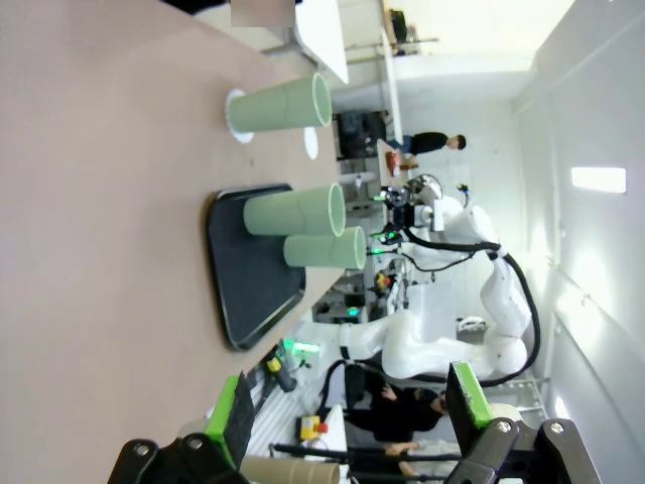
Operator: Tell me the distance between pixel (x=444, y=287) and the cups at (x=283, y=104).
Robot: I get 235.6 centimeters.
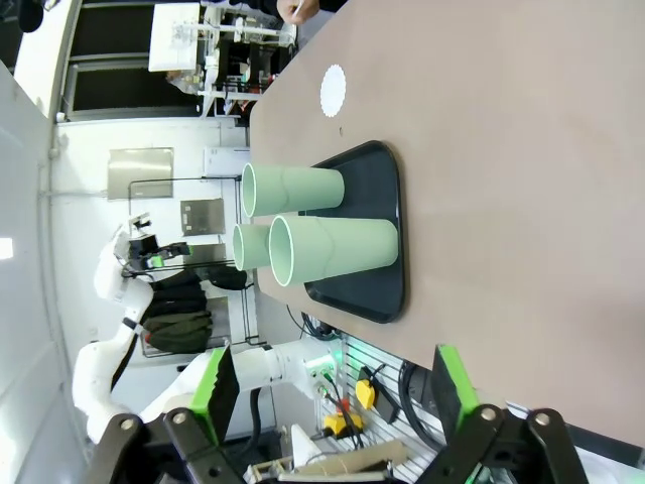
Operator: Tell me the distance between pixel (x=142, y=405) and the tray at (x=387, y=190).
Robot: I get 441.6 centimeters.
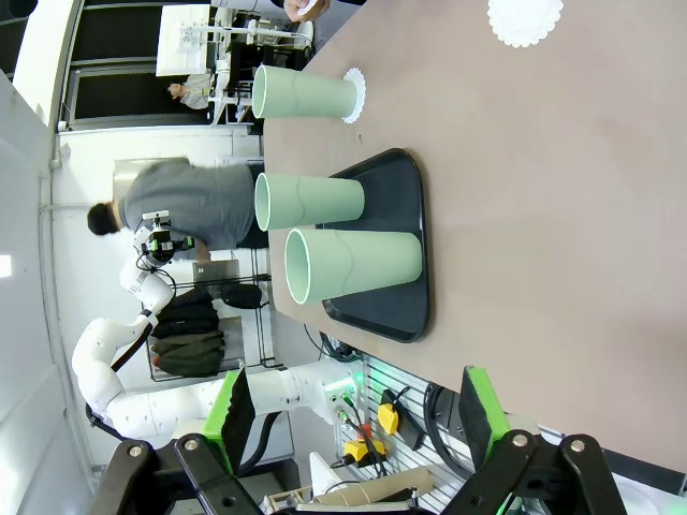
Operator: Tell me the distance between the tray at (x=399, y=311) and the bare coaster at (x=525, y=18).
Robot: I get 40.7 centimeters.
